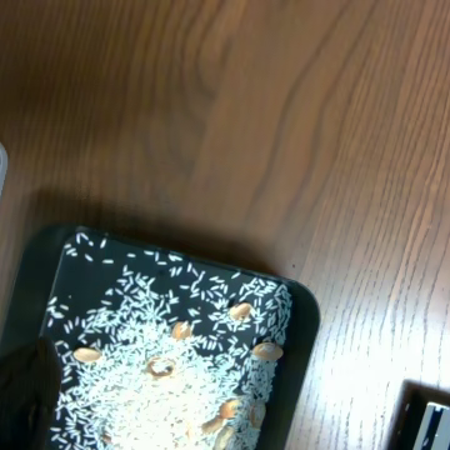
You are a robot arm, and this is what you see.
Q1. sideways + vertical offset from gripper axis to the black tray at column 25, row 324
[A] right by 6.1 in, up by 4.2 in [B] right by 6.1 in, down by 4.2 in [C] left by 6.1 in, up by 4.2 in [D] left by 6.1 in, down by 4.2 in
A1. D

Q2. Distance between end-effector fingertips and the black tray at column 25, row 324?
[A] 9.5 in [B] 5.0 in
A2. A

